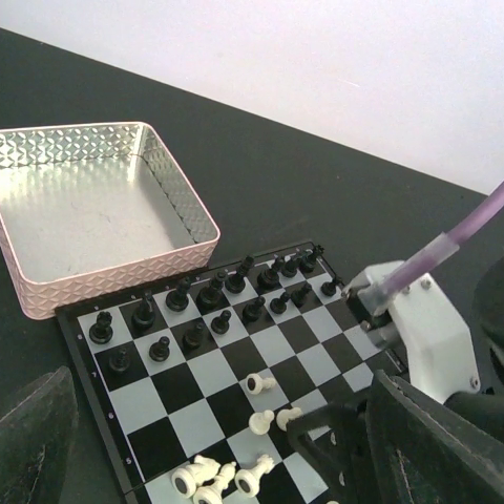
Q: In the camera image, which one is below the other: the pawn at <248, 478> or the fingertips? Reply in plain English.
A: In the camera image, the pawn at <248, 478> is below the fingertips.
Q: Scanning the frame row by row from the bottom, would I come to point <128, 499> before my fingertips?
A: Yes.
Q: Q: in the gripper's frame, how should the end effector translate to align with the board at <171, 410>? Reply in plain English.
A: You'd go 3.8 centimeters left and 15.7 centimeters down.
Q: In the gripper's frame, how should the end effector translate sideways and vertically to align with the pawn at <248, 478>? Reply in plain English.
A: The gripper should go 1.6 centimeters right and 17.6 centimeters down.
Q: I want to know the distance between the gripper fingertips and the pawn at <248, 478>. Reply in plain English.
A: That's about 20.6 centimeters.
